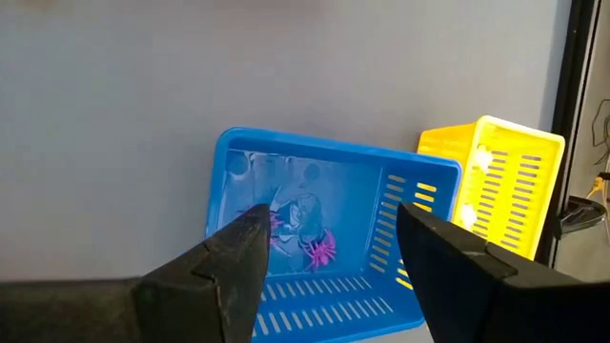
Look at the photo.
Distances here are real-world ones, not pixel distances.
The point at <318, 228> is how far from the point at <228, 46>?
about 0.132 m
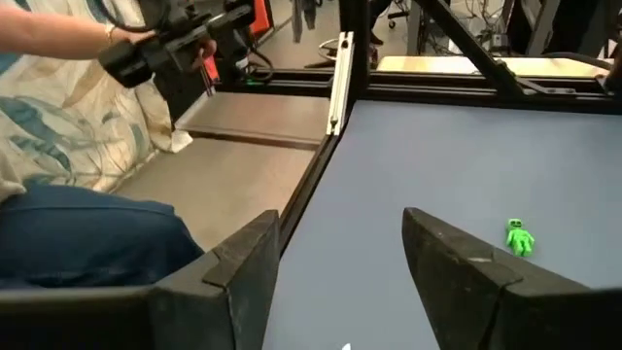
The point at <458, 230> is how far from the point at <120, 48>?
about 0.423 m
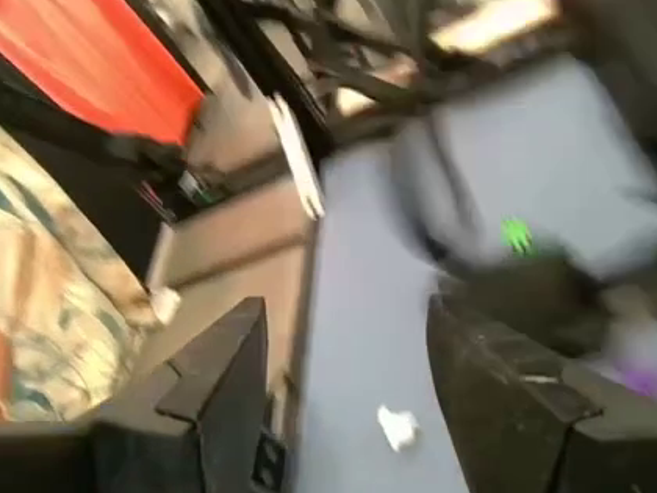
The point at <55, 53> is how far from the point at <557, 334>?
about 2.868 m
